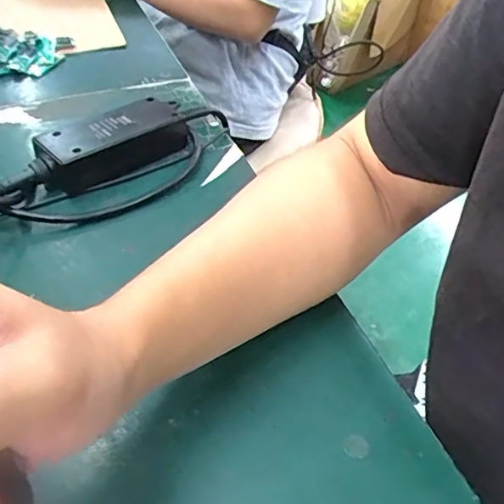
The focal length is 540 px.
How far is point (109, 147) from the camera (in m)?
0.426
